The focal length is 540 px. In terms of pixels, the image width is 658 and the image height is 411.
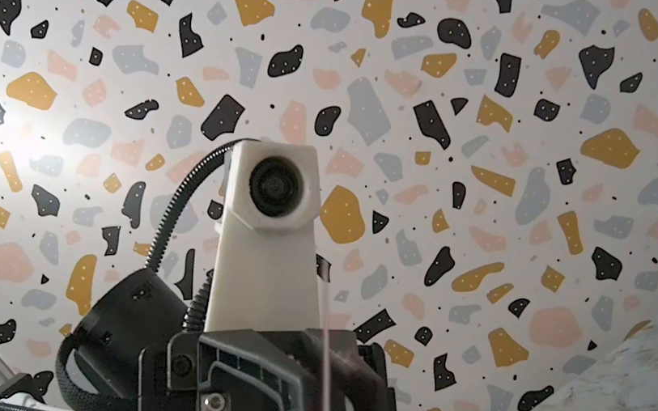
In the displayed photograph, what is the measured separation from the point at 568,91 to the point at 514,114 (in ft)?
0.21

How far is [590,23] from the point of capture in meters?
0.66

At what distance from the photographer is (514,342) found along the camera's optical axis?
0.67 meters

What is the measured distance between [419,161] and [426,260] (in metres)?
0.11

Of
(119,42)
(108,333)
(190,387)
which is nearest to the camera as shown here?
(190,387)

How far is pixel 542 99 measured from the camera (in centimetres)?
66.5

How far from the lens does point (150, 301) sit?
280 mm

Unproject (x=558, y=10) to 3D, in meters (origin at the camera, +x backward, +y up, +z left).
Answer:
(-0.661, 0.198, -0.257)

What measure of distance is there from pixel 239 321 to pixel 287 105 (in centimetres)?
50.5

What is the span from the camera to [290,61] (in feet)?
2.26

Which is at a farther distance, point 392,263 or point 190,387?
point 392,263

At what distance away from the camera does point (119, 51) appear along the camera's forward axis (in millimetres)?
701

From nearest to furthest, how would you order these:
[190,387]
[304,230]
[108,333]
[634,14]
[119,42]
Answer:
1. [190,387]
2. [304,230]
3. [108,333]
4. [634,14]
5. [119,42]

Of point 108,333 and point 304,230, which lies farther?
point 108,333

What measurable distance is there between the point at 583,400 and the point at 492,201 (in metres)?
0.24

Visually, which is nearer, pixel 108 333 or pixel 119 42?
pixel 108 333

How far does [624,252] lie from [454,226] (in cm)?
20.4

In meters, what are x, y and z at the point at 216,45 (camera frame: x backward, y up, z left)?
(-0.695, 0.173, 0.137)

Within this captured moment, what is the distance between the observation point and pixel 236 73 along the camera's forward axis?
2.276 feet

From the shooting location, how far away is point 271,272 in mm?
218

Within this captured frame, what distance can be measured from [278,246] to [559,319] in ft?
1.81

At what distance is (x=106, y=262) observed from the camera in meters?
0.70

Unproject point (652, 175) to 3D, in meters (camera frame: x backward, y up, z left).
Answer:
(-0.655, 0.026, -0.377)
